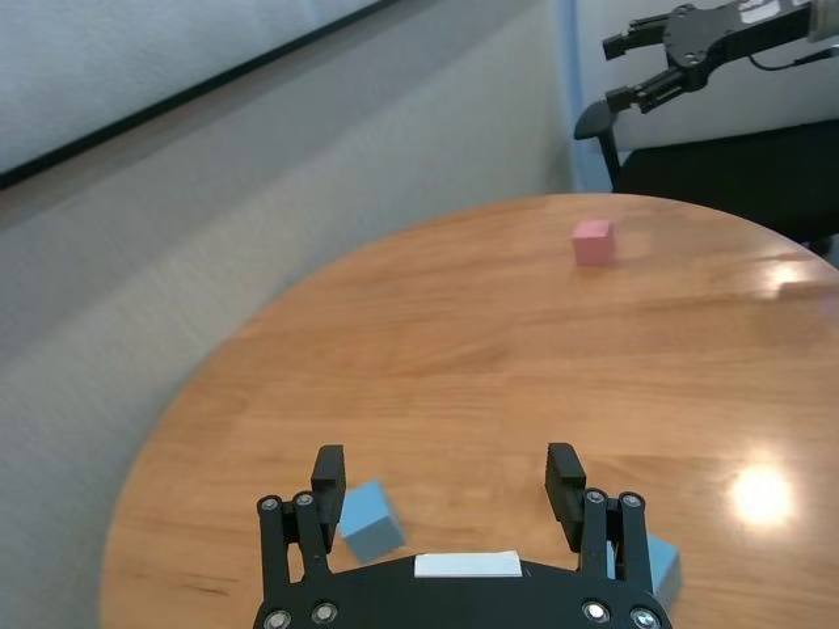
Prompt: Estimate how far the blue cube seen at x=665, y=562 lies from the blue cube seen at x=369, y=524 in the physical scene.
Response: 6.0 inches.

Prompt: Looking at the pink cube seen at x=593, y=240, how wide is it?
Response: 1.4 inches.

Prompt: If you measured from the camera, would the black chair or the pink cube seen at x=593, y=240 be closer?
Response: The pink cube.

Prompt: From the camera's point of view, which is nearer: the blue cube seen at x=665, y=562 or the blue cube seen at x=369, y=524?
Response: The blue cube seen at x=665, y=562.

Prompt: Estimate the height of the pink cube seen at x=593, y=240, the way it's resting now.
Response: 1.2 inches.

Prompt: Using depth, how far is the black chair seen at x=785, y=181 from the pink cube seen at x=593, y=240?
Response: 35.0 inches.

